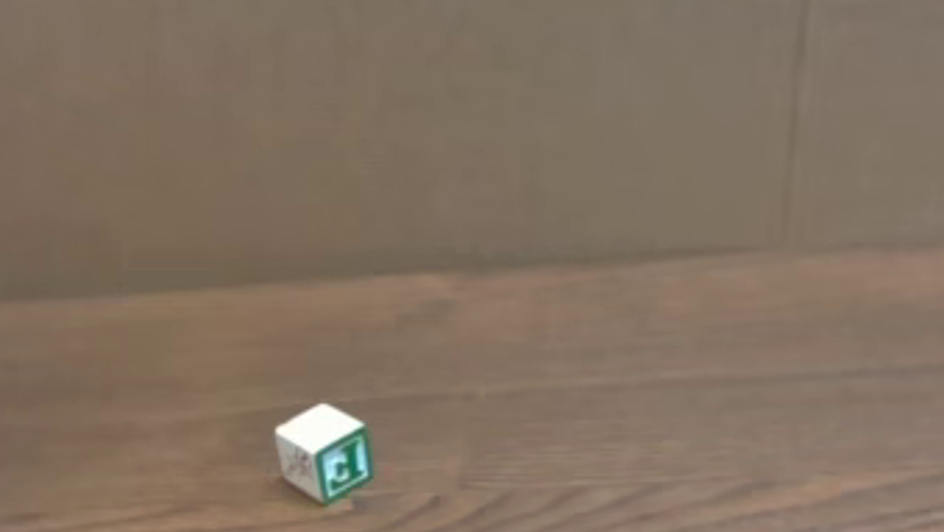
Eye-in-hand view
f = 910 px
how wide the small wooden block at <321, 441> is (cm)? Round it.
Something like 4 cm.
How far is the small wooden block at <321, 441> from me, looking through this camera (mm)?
Approximately 390 mm.
